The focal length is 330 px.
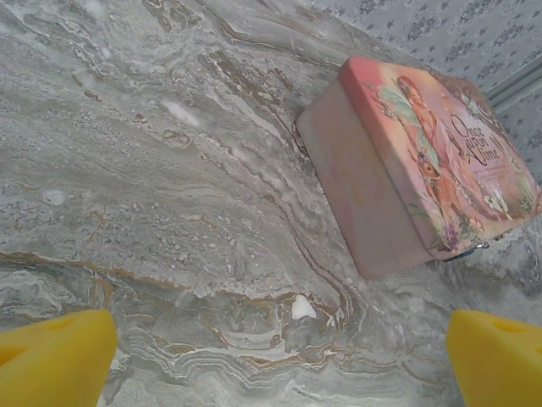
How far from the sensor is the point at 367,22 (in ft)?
1.768

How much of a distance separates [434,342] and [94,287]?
288 mm

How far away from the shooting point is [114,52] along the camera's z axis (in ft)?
0.847

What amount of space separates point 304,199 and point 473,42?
551mm

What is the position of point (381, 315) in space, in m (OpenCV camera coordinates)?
(0.092, 0.096, 0.286)

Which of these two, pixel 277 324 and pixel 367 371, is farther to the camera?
pixel 367 371

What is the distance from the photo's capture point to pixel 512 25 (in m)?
0.589

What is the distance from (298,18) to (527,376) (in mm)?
459

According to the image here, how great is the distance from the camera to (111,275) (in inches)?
7.53

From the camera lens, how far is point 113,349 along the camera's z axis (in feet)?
0.309

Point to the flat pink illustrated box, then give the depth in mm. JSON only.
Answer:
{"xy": [423, 162], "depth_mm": 258}

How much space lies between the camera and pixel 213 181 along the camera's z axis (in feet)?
0.837

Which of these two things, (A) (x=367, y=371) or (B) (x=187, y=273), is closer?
(B) (x=187, y=273)

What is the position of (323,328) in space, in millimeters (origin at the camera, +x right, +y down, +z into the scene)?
(36, 94, 250)

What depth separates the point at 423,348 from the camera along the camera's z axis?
0.970ft

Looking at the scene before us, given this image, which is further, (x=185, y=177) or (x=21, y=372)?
(x=185, y=177)

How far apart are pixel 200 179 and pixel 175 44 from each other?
0.449ft

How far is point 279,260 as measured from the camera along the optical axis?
25.6cm
